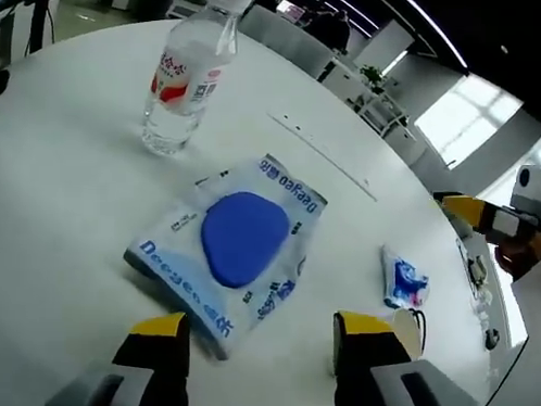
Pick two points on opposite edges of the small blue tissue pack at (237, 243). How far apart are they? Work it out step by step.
Real size ≈ 13.8 cm
Edges: (188, 190), (288, 297)
Apparent size = sqrt((288 - 188)^2 + (297 - 190)^2) = 146 px
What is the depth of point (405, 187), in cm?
69.7
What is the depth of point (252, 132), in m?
0.329
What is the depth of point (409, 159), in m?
2.891
